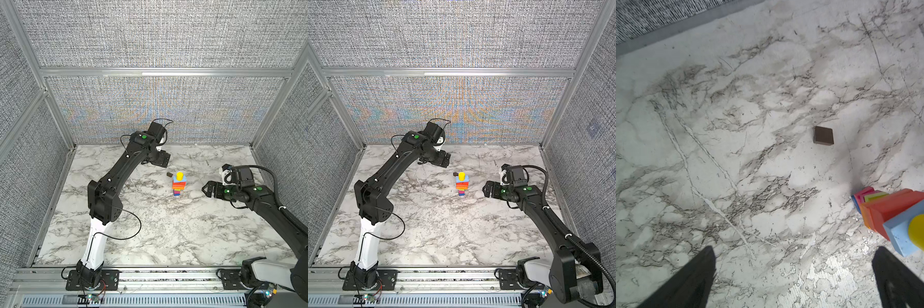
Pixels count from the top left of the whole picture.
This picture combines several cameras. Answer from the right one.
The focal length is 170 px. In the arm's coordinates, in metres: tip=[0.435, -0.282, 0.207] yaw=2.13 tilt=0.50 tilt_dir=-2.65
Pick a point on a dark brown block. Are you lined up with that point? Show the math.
Dark brown block: at (823, 135)
Spot straight below the gripper: (787, 194)
Error right in the image ≈ 0.058 m
Error up in the image ≈ 0.091 m
Image right, in the arm's axes = (cos(yaw), sin(yaw)) = (cos(2.13), sin(2.13)) = (-0.531, 0.848)
Image up, in the arm's axes = (-sin(yaw), cos(yaw)) = (-0.848, -0.531)
Move = error right * image right + error up * image up = 0.058 * (-0.531, 0.848) + 0.091 * (-0.848, -0.531) = (-0.108, 0.001) m
Target = tip + move = (0.435, -0.282) + (-0.108, 0.001) = (0.327, -0.281) m
Distance to move = sqrt((-0.108)^2 + 0.001^2) = 0.108 m
Lined up (within 0.02 m)? 0.108 >= 0.02, so no
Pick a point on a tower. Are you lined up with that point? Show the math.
Tower: at (897, 213)
Spot straight below the gripper: (787, 194)
Error right in the image ≈ 0.110 m
Error up in the image ≈ 0.000 m
Image right, in the arm's axes = (cos(yaw), sin(yaw)) = (cos(2.13), sin(2.13)) = (-0.531, 0.848)
Image up, in the arm's axes = (-sin(yaw), cos(yaw)) = (-0.848, -0.531)
Move = error right * image right + error up * image up = 0.110 * (-0.531, 0.848) + 0.000 * (-0.848, -0.531) = (-0.058, 0.093) m
Target = tip + move = (0.435, -0.282) + (-0.058, 0.093) = (0.377, -0.189) m
Distance to move = sqrt((-0.058)^2 + 0.093^2) = 0.110 m
Lined up (within 0.02 m)? 0.110 >= 0.02, so no
